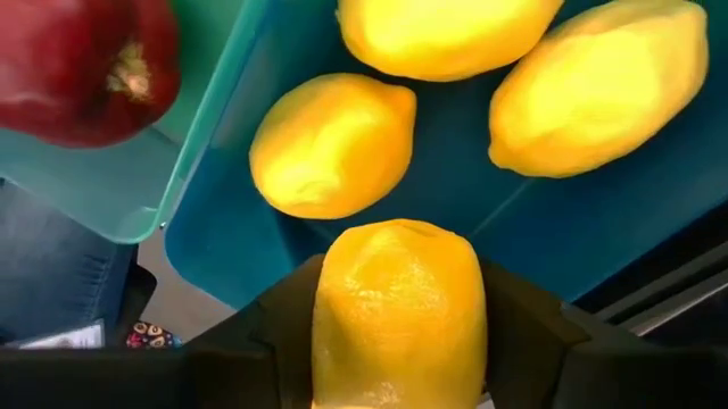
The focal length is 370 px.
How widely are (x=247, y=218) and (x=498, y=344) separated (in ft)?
0.391

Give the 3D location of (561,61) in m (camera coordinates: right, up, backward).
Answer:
(0.056, 0.041, -0.105)

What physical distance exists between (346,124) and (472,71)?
4.2 cm

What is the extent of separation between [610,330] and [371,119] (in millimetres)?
84

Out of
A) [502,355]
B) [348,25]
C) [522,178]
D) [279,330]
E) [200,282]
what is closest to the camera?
[279,330]

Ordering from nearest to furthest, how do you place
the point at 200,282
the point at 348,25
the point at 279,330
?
the point at 279,330 → the point at 348,25 → the point at 200,282

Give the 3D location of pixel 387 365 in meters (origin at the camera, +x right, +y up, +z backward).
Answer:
(0.004, -0.032, -0.074)

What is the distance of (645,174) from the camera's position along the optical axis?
116 mm

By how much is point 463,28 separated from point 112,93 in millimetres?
120

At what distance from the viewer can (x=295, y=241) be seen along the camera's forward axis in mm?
184

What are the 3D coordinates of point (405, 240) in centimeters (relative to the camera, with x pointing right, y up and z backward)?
(0.9, -0.8, -8.2)

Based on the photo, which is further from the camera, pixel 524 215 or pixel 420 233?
pixel 524 215

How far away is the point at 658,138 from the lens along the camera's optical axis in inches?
4.64

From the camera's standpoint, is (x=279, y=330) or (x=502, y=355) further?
(x=502, y=355)

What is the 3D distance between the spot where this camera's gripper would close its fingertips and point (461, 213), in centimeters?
8.8

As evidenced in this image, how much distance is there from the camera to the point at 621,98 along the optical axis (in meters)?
0.103

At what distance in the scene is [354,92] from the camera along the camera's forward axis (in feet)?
0.399

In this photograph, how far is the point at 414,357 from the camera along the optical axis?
74 mm

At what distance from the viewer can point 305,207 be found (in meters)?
0.131

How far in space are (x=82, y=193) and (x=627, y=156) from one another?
0.681 feet

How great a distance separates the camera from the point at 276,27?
0.102m

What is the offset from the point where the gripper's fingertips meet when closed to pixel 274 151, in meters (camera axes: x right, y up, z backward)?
(-0.041, 0.037, -0.016)

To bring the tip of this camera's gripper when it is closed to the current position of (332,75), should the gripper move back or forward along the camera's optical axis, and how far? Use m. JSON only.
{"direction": "forward", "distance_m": 0.021}

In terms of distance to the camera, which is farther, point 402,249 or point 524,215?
point 524,215

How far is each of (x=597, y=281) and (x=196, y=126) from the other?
5.16 inches

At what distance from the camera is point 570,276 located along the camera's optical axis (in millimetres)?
123

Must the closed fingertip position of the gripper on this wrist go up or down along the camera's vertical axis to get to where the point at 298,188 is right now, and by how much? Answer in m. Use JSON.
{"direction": "up", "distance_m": 0.024}
